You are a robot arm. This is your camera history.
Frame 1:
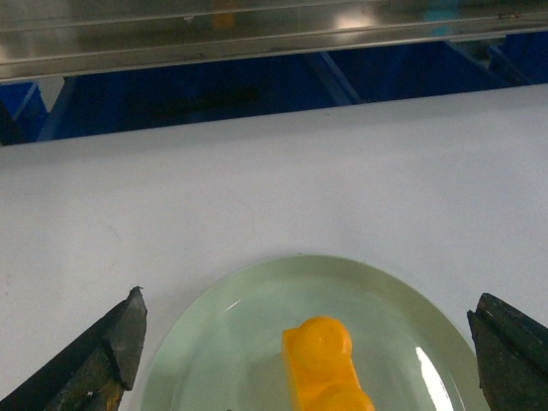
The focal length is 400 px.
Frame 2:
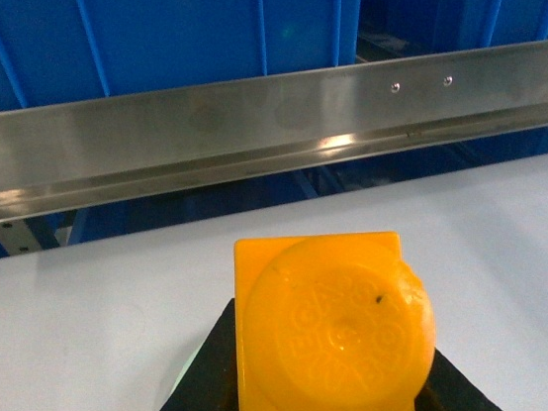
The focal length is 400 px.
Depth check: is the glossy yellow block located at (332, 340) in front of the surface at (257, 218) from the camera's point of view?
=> yes
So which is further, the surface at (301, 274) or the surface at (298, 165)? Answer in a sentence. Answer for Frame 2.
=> The farther one is the surface at (298, 165).
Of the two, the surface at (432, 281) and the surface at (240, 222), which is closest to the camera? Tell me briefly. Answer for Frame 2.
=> Closer: the surface at (432, 281)
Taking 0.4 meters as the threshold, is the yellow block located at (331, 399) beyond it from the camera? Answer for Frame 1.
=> no
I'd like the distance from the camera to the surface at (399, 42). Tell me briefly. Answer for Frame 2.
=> Close to 0.444 meters.
